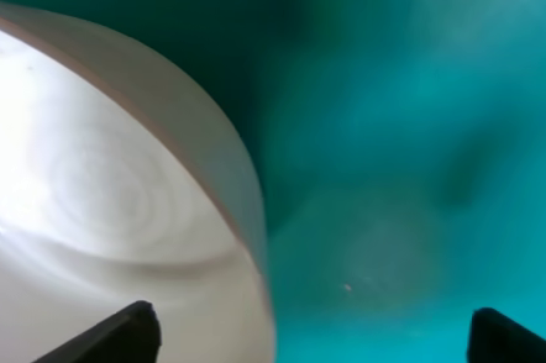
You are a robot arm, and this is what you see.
Taken left-right from the claw, the white bowl @ column 89, row 194 is located 62 millimeters left.
Counting only the direction the gripper points, the white bowl @ column 89, row 194 is ahead of the jaw tips by 27 millimeters.
